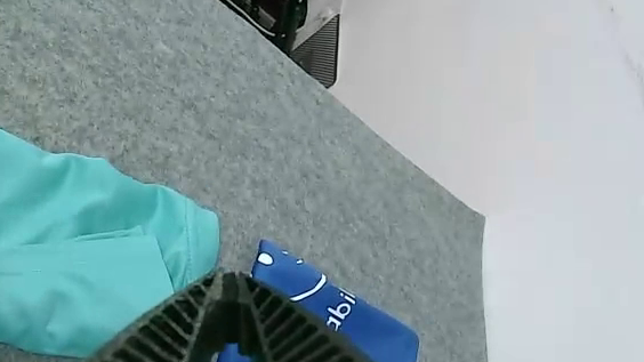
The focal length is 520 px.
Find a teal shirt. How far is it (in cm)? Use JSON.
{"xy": [51, 262], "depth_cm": 31.0}
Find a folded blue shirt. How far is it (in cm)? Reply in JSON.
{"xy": [378, 347], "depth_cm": 45.0}
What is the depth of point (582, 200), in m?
0.647
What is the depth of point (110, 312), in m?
0.318
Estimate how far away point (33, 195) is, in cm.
32.3
